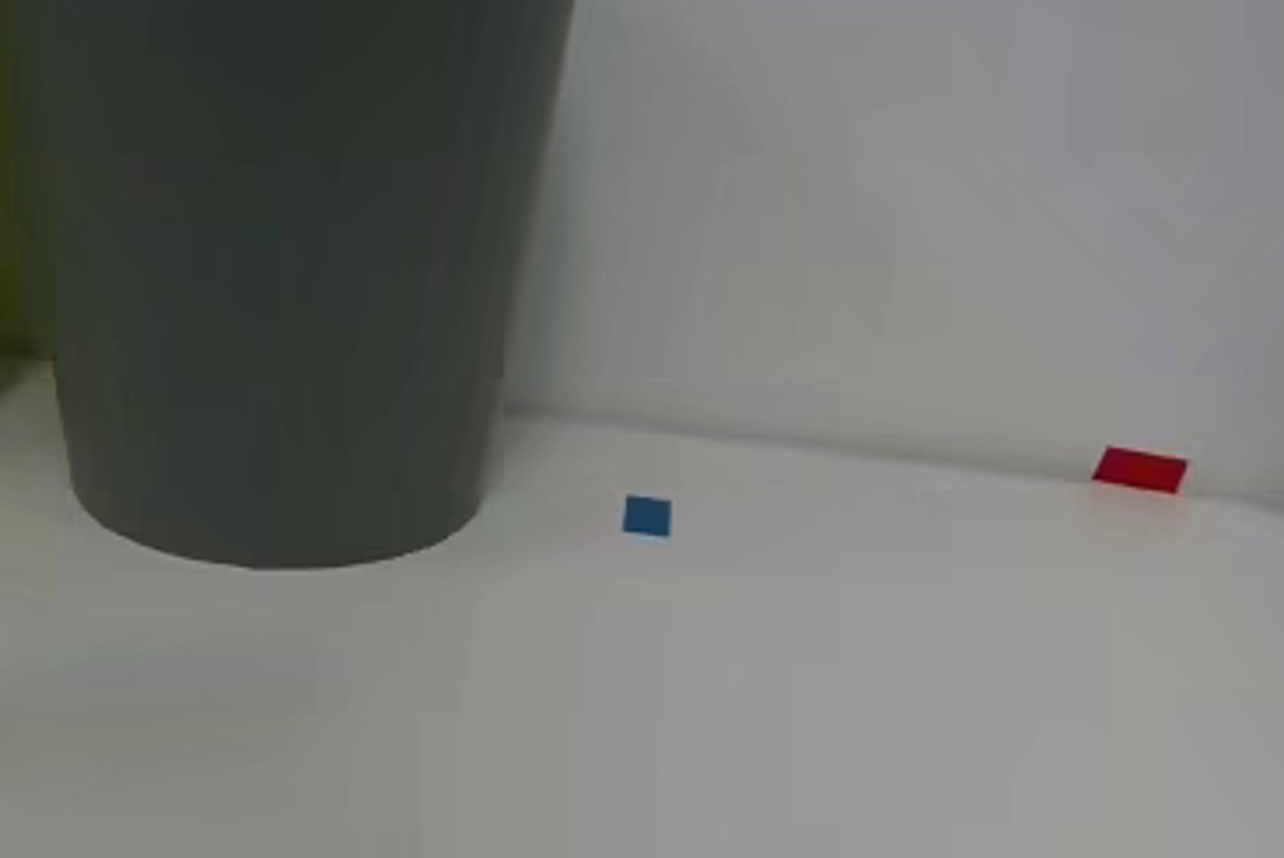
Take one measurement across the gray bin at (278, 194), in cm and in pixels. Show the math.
Actual size ≈ 17.1 cm
Opposite edges: (11, 165), (522, 245)
Size in the image = √((522 - 11)² + (245 - 165)²) = 517 px
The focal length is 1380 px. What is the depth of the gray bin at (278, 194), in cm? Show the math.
Depth = focal length · actual size / size in the image = 1380 · 17.1 / 517 = 45.6 cm
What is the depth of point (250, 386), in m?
0.453
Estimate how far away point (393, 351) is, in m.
0.465
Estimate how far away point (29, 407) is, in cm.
59.0
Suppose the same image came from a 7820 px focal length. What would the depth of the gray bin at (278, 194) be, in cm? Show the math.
Depth = focal length · actual size / size in the image = 7820 · 17.1 / 517 = 258.6 cm
